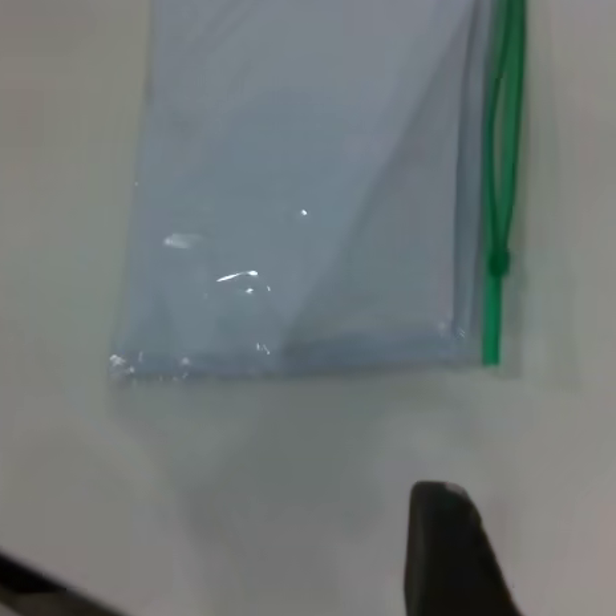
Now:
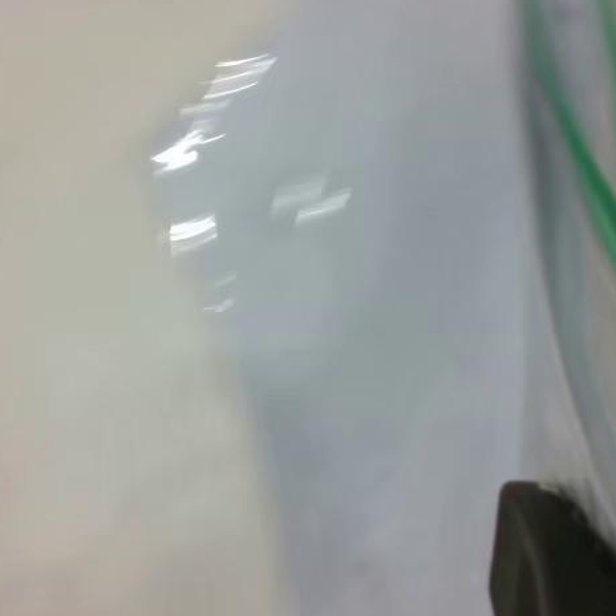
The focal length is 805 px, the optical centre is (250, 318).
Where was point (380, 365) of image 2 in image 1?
[355, 145]
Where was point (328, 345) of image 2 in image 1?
[314, 150]
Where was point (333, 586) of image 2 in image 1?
[369, 305]
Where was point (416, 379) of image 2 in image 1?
[384, 141]
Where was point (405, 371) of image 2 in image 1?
[375, 140]
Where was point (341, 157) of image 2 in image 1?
[283, 27]
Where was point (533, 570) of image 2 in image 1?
on the gripper
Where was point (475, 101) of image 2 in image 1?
out of view
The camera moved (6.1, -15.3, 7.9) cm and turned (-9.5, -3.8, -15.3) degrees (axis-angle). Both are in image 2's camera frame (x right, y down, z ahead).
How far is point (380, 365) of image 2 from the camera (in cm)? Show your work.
Match in image 1: (355, 145)
Lens distortion: small
Without the rotation = (355, 145) rotated by (9.5, 3.8, 15.3) degrees = (479, 41)
Disparity in y = 41 - 365 = -324 px
Pixels from centre = 41 - 318 = -277 px
Depth = (focal length * move down - pixels from centre * move ahead) / disparity = (805 * (-15.3) - (-277) * 7.9) / (-324) = (-12316.5 - (-2188.3)) / (-324) = -10128.2 / (-324) = 31.3 cm
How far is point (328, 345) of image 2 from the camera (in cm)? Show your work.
Match in image 1: (314, 150)
Lens distortion: small
Without the rotation = (314, 150) rotated by (9.5, 3.8, 15.3) degrees = (435, 36)
Disparity in y = 36 - 345 = -309 px
Pixels from centre = 36 - 318 = -282 px
Depth = (focal length * move down - pixels from centre * move ahead) / disparity = (805 * (-15.3) - (-282) * 7.9) / (-309) = (-12316.5 - (-2227.8)) / (-309) = -10088.7 / (-309) = 32.6 cm
